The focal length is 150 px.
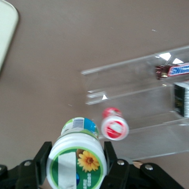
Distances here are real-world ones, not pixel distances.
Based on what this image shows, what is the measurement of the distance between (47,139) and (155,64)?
0.449 m

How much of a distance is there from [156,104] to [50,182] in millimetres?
441

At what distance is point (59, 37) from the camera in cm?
46.1

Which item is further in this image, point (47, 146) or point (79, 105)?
point (79, 105)

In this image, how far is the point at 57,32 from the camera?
458 millimetres

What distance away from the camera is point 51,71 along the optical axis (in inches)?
19.17

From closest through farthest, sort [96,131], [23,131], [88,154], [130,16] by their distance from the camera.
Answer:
[88,154] < [96,131] < [130,16] < [23,131]

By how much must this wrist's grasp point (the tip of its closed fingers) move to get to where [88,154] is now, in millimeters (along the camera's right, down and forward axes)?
(11, -2, -25)

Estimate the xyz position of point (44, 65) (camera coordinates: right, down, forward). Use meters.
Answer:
(-0.162, -0.093, 0.482)

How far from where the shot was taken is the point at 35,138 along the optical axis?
0.547m

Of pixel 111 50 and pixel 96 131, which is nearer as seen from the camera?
pixel 96 131

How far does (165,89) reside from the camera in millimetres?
482

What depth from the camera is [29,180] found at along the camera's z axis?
0.262ft

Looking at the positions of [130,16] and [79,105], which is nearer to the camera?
[130,16]

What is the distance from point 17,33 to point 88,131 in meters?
0.443

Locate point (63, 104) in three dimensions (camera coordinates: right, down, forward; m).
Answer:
(-0.107, 0.036, 0.513)

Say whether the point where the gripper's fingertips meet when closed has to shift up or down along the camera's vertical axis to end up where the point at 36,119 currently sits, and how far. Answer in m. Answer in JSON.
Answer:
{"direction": "down", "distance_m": 0.037}

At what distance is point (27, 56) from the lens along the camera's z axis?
0.476m

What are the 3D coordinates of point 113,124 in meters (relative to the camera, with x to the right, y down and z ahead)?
(0.043, 0.068, 0.341)

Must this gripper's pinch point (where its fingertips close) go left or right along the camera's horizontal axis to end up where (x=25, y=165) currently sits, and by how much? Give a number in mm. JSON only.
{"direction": "left", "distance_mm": 30}

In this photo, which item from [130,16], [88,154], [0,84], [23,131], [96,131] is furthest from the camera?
[23,131]

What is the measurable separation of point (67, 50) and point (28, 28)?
0.140 m

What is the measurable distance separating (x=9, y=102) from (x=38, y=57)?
7.64 inches

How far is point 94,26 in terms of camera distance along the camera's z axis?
17.79 inches

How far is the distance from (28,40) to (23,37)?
19 millimetres

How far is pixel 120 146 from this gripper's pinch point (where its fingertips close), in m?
0.258

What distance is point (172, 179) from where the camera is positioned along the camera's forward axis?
8.9 centimetres
